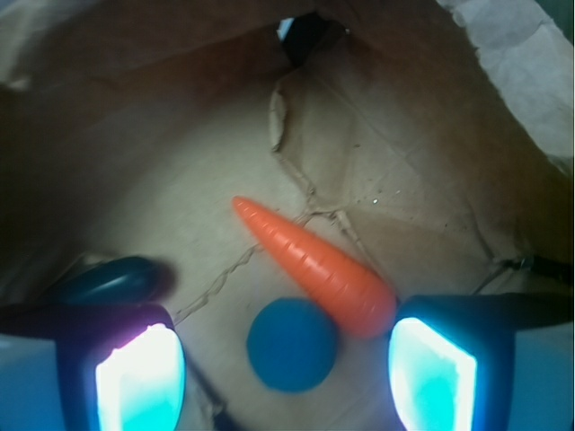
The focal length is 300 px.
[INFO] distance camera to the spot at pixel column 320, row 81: 156mm.
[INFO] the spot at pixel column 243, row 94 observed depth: 163mm.
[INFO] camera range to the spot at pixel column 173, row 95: 152mm.
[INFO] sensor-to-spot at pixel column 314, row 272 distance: 135mm.
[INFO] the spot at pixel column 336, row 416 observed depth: 140mm.
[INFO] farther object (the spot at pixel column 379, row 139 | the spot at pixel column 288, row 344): The spot at pixel column 379, row 139.
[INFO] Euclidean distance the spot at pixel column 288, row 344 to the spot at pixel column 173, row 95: 133mm.
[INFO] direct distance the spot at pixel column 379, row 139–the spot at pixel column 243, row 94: 78mm.
